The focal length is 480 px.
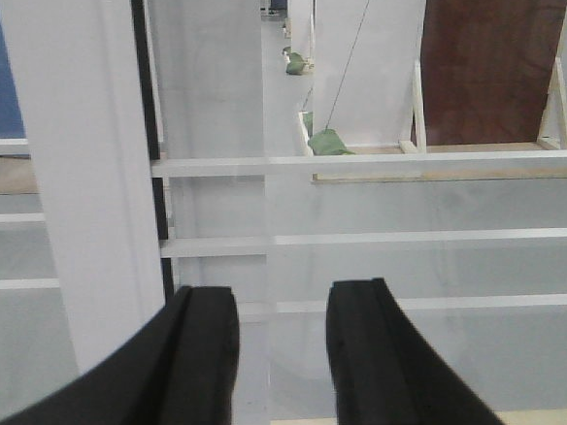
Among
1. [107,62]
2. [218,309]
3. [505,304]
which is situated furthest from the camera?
[505,304]

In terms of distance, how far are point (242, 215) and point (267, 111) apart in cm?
8.7

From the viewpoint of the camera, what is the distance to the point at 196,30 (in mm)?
324

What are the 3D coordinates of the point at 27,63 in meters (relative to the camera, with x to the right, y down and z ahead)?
(-0.158, -0.092, 0.295)

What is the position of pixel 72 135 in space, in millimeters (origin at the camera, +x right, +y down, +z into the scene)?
(-139, -51, 315)

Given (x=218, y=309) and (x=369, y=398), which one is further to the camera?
(x=218, y=309)

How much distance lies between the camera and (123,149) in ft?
1.07

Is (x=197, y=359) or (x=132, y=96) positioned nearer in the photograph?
(x=197, y=359)

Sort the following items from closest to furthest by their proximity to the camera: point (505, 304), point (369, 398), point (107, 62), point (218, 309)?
point (369, 398) → point (218, 309) → point (107, 62) → point (505, 304)

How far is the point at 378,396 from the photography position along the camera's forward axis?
0.08 m

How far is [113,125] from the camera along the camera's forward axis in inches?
12.46

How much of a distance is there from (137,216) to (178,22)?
13.8 cm

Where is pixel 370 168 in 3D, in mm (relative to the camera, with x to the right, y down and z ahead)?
(63, -32, 345)

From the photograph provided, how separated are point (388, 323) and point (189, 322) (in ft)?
0.13

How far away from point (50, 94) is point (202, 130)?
0.10 m

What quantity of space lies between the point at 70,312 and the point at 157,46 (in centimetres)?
21.4

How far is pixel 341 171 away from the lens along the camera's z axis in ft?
1.15

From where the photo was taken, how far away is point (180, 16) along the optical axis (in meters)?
0.32

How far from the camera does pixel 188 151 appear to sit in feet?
1.18

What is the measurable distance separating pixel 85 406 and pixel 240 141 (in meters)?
0.30

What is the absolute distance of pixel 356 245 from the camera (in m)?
0.38

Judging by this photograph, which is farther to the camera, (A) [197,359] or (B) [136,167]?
(B) [136,167]

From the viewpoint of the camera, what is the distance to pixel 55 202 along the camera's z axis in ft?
1.09
